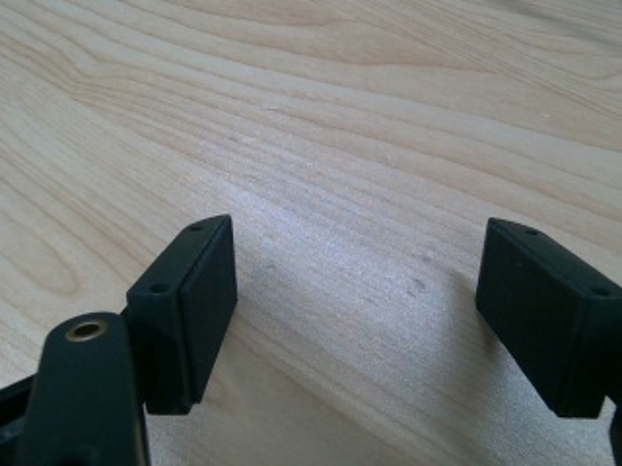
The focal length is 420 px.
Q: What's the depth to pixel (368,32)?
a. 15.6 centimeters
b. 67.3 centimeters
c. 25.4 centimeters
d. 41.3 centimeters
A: a.
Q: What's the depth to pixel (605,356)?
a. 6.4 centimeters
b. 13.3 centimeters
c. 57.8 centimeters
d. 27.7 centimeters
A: a.
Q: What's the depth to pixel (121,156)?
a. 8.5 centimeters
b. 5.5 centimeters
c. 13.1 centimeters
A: c.
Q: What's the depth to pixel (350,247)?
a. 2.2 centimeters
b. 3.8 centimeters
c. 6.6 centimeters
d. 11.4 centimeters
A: d.
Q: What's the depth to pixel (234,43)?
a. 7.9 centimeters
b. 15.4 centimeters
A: b.
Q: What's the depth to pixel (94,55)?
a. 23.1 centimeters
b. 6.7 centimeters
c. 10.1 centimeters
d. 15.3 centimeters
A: d.
